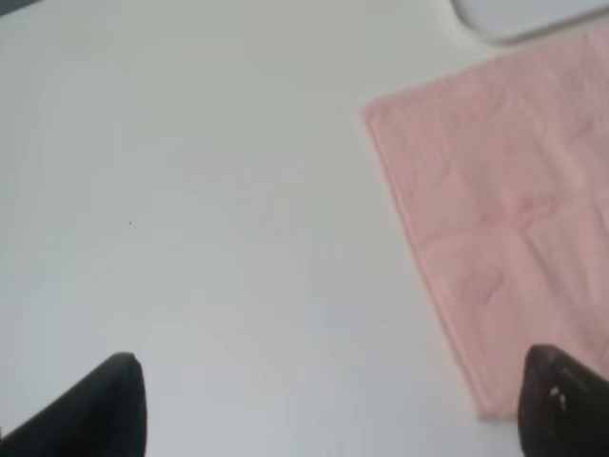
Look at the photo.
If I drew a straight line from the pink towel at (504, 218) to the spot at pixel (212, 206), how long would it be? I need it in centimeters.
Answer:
18.6cm
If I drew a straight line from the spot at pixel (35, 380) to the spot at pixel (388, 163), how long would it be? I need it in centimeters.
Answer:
26.4cm
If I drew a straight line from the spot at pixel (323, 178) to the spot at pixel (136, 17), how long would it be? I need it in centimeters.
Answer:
22.0cm
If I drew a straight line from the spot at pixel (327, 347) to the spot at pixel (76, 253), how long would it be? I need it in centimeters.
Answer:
18.7cm
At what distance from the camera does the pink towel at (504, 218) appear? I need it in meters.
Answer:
0.344m
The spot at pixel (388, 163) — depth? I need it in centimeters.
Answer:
37.3cm
